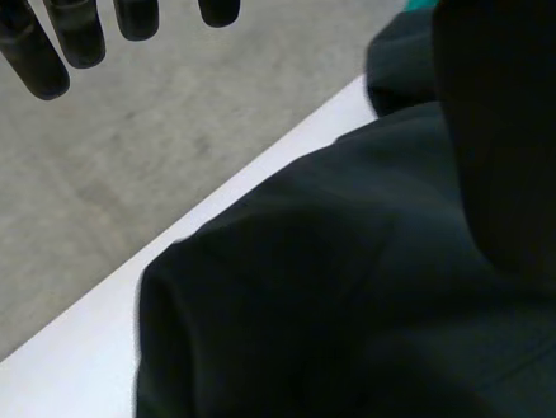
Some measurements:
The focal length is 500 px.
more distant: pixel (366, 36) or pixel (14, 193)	Pixel (366, 36).
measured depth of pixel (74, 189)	653 mm.
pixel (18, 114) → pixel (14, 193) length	100 mm.
